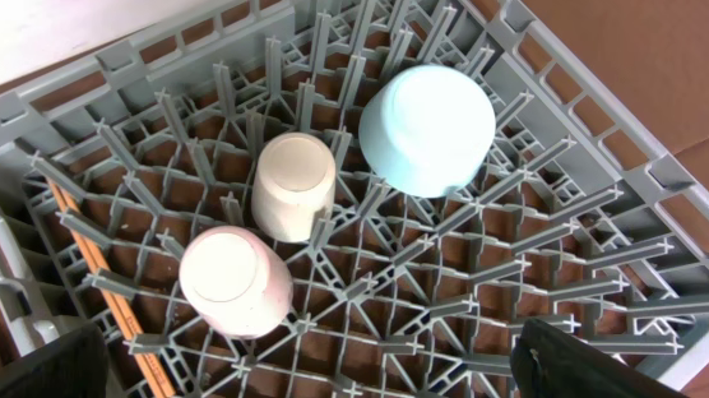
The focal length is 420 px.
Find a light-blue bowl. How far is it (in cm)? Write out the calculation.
Pixel: (427, 117)
Opposite edges: (382, 178), (476, 84)
Span in pixels = sqrt((476 - 382)**2 + (178 - 84)**2) = 133 px
Actual span ~ 11.1 cm
Depth = focal length * actual span / span in pixels = 420 * 11.1 / 133 = 35.1 cm
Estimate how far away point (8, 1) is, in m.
0.36
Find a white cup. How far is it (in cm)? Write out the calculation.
Pixel: (235, 274)
Opposite edges: (203, 316), (269, 249)
Span in pixels = sqrt((269 - 203)**2 + (316 - 249)**2) = 94 px
Actual span ~ 5.7 cm
Depth = focal length * actual span / span in pixels = 420 * 5.7 / 94 = 25.5 cm
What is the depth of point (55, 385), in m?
0.08
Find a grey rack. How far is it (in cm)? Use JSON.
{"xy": [555, 243], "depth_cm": 39.1}
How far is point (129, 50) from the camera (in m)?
0.34
